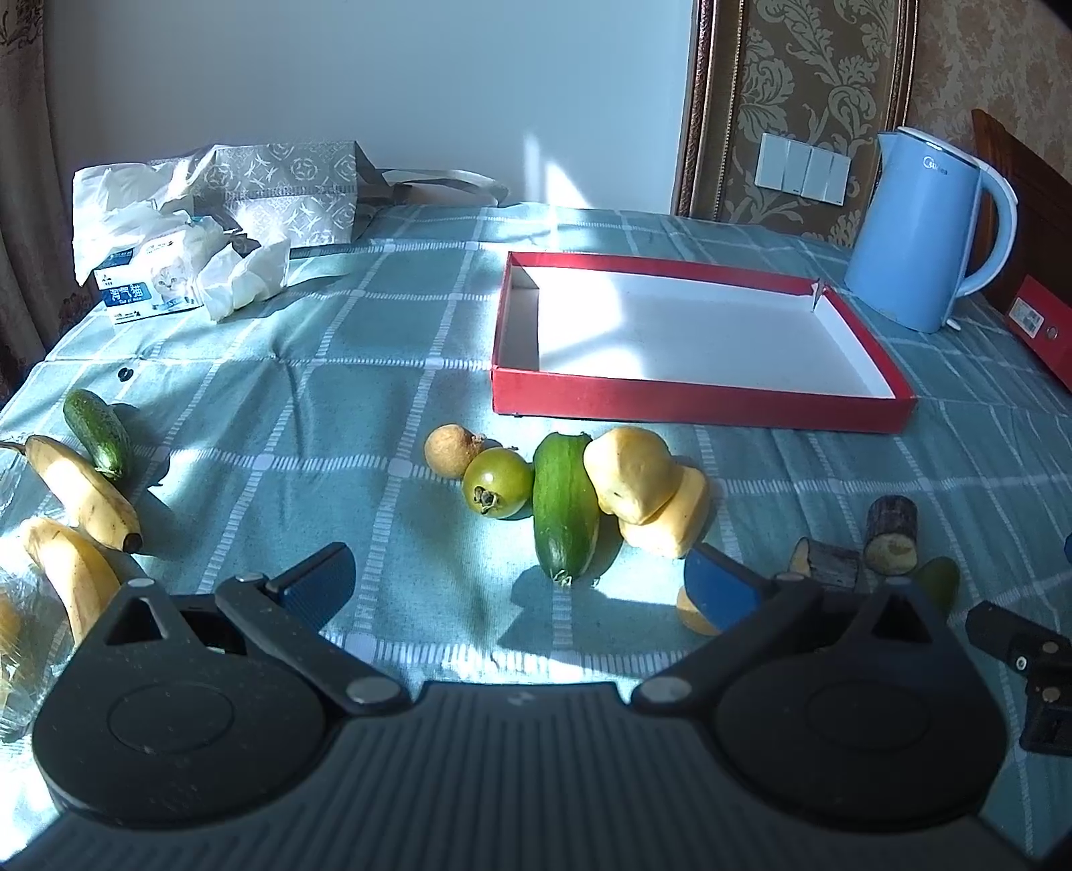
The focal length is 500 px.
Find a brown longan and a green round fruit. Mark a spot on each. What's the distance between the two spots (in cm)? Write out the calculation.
Brown longan: at (447, 451), depth: about 25.5 cm
Green round fruit: at (498, 483), depth: about 23.2 cm
Gap across the image: about 3.0 cm
Depth gap = 25.5 - 23.2 = 2.3 cm
Distance = sqrt(gap across the image^2 + depth gap^2) = sqrt(3.0^2 + 2.3^2) = 3.8 cm
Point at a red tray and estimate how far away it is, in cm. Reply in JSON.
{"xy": [697, 403], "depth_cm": 29.0}
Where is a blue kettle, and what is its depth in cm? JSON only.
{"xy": [928, 232], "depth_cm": 38.8}
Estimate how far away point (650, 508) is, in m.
0.22
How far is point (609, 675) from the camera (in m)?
0.18
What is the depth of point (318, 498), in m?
0.25
